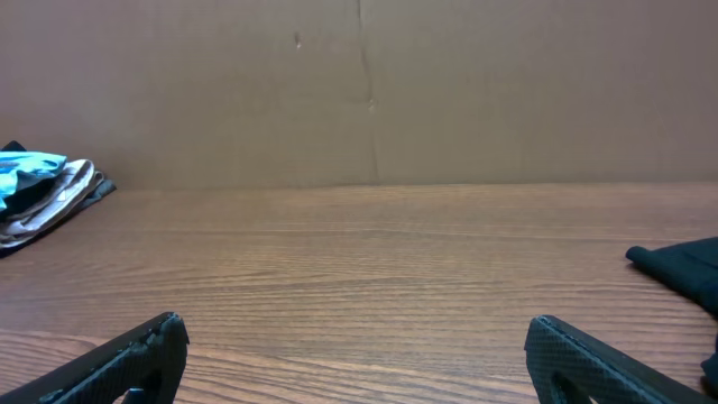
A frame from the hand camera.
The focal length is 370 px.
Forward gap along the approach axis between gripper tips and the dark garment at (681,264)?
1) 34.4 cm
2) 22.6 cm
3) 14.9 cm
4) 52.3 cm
2) 22.6 cm

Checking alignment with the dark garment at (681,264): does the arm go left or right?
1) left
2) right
2) right

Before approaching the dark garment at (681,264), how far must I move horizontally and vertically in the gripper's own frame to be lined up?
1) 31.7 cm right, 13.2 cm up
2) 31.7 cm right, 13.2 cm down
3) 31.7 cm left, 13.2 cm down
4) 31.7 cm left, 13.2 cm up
2) 31.7 cm right, 13.2 cm down

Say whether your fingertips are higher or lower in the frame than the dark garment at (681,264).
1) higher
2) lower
2) lower

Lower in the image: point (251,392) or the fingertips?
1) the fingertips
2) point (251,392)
2) point (251,392)

